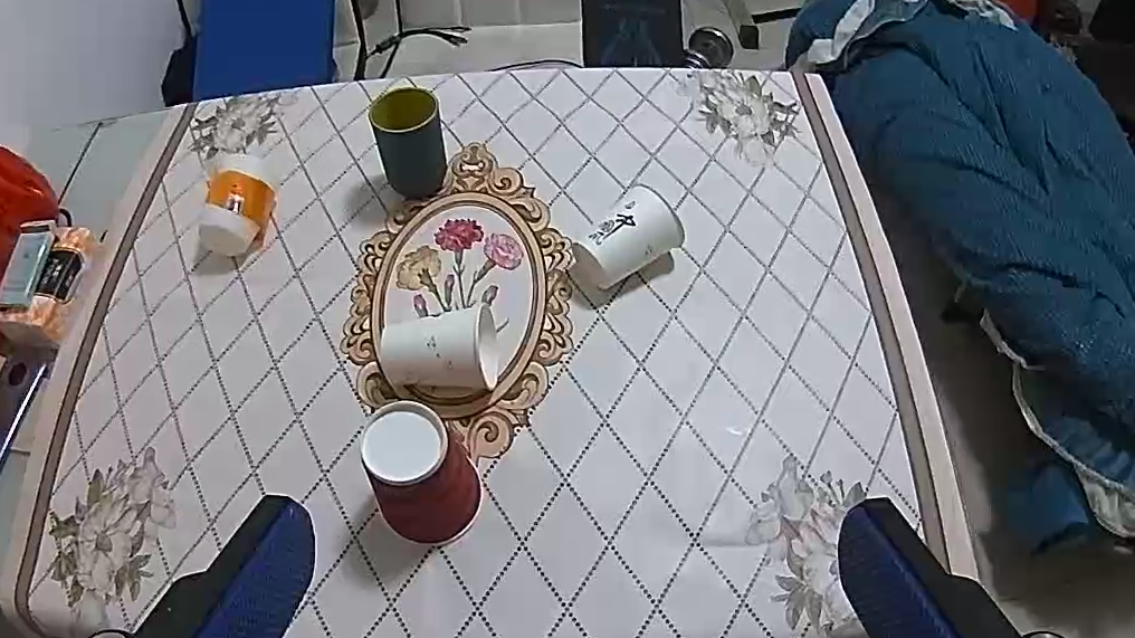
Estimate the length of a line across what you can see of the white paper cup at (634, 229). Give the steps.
Physical size: about 10.5 cm
Endpoints: (574, 265), (671, 208)
Size in pixels = sqrt((671 - 574)^2 + (265 - 208)^2) = 113 px
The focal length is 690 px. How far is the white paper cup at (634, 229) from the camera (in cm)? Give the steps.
Depth = focal length * physical size / size in pixels = 690 * 10.5 / 113 = 64.1 cm
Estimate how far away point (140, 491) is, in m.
0.53
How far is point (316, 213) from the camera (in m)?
0.72
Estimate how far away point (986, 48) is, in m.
1.48
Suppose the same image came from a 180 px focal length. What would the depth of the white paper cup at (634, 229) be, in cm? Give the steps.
Depth = focal length * physical size / size in pixels = 180 * 10.5 / 113 = 16.7 cm
